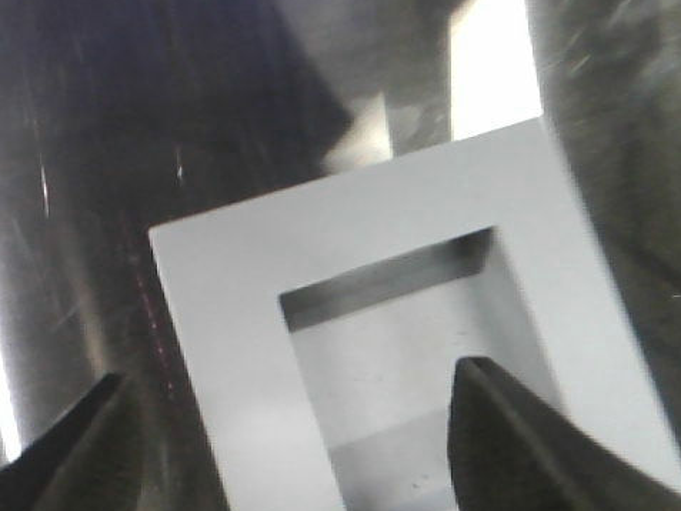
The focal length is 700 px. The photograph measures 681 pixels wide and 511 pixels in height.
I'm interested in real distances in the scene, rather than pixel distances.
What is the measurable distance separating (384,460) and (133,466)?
0.206 ft

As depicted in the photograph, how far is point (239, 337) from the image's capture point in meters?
0.142

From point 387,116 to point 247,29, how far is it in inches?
2.22

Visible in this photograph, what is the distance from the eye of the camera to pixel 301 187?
0.491 feet

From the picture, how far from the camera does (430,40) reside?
0.251 meters

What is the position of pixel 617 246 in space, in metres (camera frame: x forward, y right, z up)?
(0.255, 0.097, 0.003)

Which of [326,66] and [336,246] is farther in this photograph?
[326,66]

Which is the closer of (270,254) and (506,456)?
(506,456)

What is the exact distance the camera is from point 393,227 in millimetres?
153

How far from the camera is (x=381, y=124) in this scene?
9.51 inches

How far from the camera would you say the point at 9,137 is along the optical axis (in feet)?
0.699

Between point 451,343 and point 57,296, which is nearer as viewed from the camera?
point 451,343

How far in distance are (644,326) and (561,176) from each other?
0.364ft

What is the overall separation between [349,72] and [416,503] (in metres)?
0.149

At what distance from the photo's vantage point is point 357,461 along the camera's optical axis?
0.505 feet

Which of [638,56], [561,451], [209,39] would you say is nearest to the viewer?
[561,451]

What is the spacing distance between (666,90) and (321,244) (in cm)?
18.4

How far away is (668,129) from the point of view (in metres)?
0.268

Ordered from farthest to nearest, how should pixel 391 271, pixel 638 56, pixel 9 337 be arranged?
pixel 638 56 → pixel 9 337 → pixel 391 271

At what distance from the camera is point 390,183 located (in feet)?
0.508

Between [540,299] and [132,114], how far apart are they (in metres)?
0.140

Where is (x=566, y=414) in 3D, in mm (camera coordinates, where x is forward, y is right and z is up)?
(156, 48, -34)

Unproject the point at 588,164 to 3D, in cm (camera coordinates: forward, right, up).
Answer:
(25.8, 8.8, 3.2)
